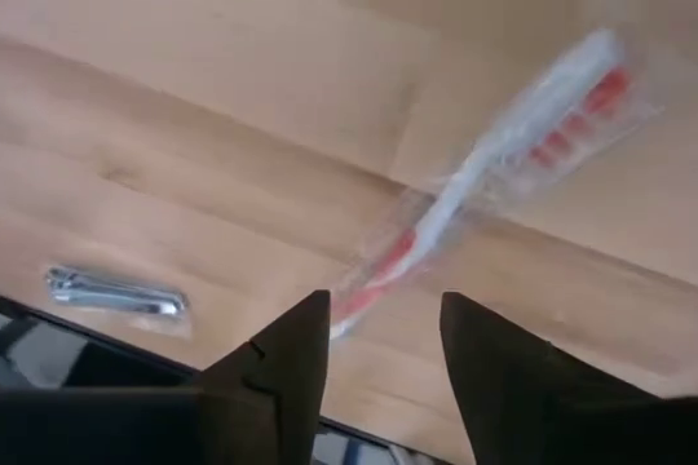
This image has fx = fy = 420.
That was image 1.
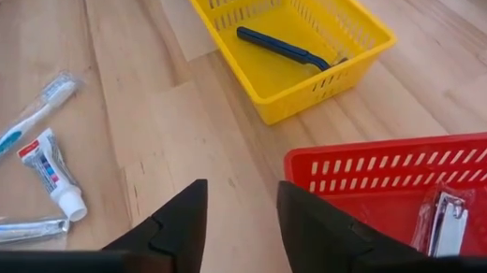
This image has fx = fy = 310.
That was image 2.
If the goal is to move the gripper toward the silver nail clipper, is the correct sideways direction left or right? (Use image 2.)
right
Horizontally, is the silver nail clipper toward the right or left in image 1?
left
